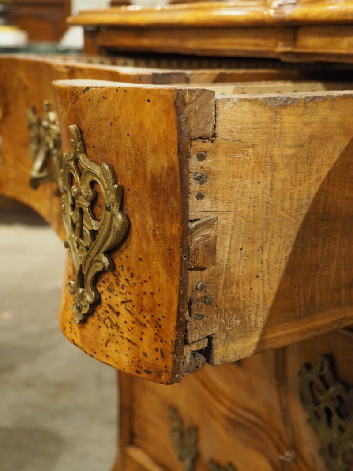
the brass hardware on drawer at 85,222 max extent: 108 millimetres
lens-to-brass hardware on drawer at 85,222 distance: 571 millimetres
